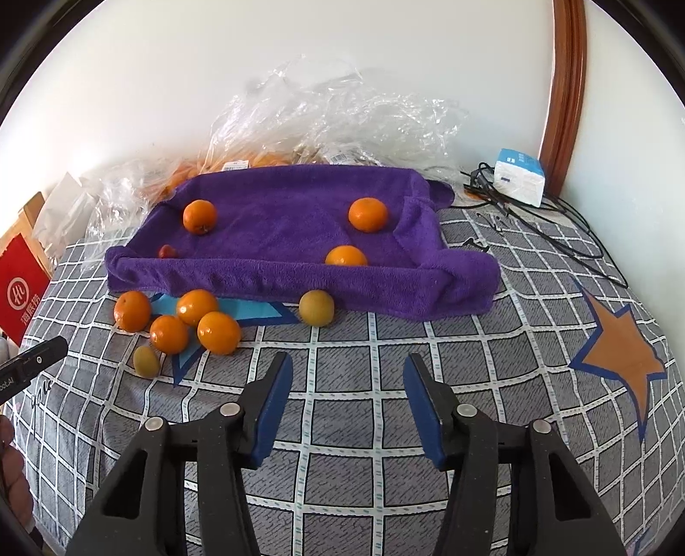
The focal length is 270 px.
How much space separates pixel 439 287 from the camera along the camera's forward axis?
182 millimetres

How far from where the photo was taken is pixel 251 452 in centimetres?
5.8

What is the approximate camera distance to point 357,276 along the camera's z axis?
0.19m

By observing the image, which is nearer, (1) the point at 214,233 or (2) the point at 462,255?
(2) the point at 462,255

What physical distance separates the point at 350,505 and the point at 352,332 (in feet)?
0.40

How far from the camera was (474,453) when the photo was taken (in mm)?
53

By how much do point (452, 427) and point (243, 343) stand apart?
16.3 centimetres

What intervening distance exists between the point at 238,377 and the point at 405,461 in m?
0.12

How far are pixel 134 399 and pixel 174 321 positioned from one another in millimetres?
76

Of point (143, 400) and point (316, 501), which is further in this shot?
point (143, 400)

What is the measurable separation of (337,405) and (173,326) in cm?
13.4

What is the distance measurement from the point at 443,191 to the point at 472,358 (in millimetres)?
231

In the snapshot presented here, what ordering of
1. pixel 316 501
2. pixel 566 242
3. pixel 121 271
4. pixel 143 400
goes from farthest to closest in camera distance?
pixel 566 242 → pixel 121 271 → pixel 143 400 → pixel 316 501

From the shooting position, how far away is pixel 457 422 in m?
0.07

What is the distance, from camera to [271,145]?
39.8cm

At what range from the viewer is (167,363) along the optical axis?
171 millimetres

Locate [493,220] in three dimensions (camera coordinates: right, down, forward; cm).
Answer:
(19.4, -7.7, 29.9)

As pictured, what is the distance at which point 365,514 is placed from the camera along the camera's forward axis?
0.10 m

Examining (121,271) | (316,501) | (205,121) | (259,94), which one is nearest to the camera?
(316,501)

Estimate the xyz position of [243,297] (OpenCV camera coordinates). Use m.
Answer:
(-0.084, 0.016, 0.214)

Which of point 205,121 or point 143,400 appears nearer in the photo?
point 143,400

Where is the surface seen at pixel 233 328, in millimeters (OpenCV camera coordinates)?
(-76, 35, 173)

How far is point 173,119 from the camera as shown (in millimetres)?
393
